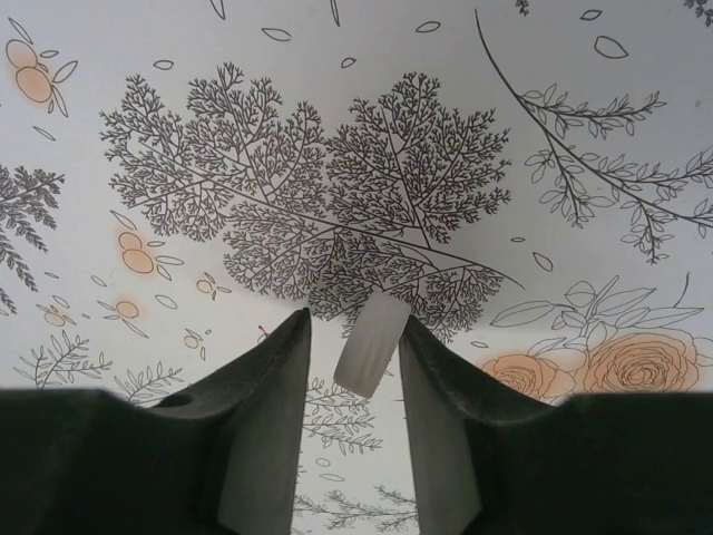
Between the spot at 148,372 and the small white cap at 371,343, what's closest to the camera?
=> the small white cap at 371,343
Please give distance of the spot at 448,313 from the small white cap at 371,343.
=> 3.2 centimetres
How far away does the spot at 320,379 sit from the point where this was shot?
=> 17.1 centimetres
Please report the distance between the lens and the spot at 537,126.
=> 11.5 centimetres
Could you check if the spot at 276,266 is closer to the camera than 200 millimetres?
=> yes
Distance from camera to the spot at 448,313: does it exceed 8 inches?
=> no
